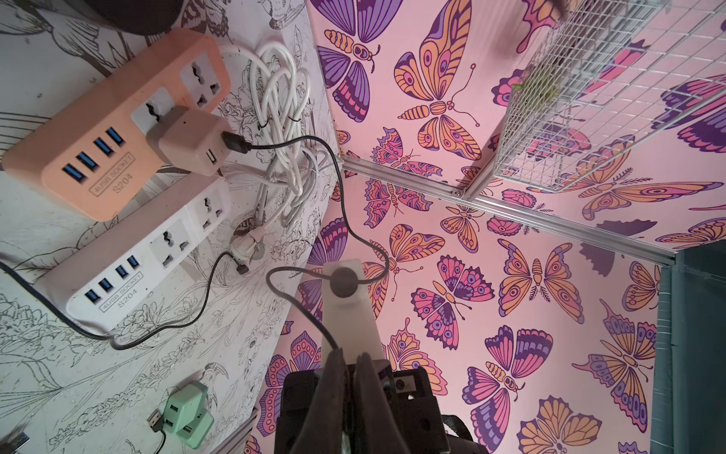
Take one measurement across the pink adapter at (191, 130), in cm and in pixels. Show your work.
Physical size: about 4.5 cm
Edge pixels: (180, 168), (199, 108)
Apparent size = sqrt((199 - 180)^2 + (168 - 108)^2) = 63 px
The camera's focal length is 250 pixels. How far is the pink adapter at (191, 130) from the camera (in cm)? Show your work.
Distance = focal length * physical size / apparent size = 250 * 4.5 / 63 = 17.9 cm
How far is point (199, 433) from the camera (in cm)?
38.9
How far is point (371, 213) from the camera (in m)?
0.823
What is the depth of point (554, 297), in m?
0.708
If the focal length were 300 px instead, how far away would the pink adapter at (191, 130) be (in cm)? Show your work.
Distance = focal length * physical size / apparent size = 300 * 4.5 / 63 = 21.4 cm
